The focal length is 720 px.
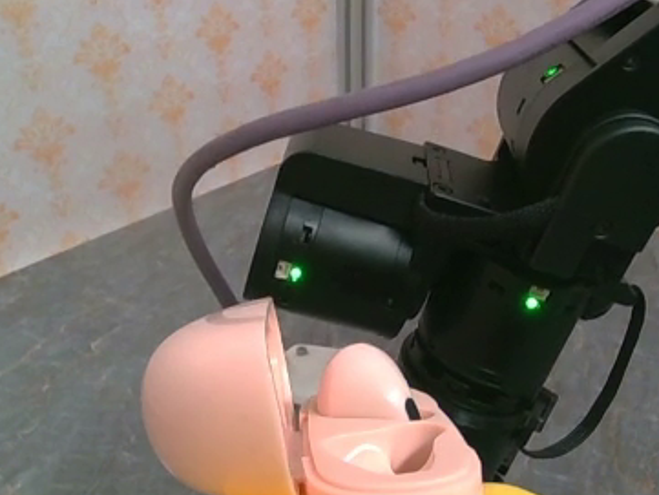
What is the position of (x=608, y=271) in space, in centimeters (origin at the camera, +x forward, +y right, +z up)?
(22.7, 9.1, -0.8)

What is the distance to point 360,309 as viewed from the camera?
10.04 inches

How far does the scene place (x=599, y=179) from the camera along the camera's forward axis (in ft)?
0.674

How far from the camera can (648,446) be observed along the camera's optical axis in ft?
1.453

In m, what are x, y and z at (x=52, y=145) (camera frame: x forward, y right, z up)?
(0.685, -0.254, 0.094)

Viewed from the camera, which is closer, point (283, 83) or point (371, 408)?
point (371, 408)

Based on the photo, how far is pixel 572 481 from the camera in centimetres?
42.1

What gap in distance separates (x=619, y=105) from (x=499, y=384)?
112 millimetres

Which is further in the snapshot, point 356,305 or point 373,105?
point 356,305

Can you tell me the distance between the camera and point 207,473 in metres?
0.077

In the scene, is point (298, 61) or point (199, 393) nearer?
point (199, 393)

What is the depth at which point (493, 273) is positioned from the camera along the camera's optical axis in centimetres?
25.1

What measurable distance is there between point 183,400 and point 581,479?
40.3 centimetres

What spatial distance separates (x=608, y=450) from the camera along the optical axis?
0.441m

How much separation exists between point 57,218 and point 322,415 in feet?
2.194

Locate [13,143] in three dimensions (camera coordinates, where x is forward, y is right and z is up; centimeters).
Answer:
(65.8, -27.7, 9.1)

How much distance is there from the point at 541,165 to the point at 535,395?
10.3cm

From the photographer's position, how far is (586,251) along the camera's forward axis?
0.221 metres

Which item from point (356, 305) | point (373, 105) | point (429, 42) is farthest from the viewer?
point (429, 42)

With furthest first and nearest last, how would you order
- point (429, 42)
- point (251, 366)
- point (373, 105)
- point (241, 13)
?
point (429, 42) > point (241, 13) > point (373, 105) > point (251, 366)

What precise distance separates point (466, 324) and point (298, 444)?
187mm

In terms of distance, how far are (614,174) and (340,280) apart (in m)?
0.097

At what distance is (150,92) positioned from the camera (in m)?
0.750
